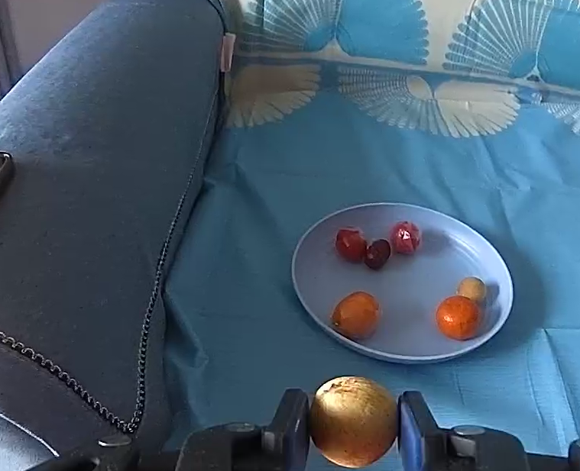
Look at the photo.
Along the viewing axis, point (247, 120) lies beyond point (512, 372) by 322 mm.
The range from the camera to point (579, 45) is 760 mm.
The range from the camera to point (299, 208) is 605 mm.
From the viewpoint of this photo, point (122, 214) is 418 mm away.
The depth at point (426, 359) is 424 mm.
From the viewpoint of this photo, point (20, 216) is 344 mm away.
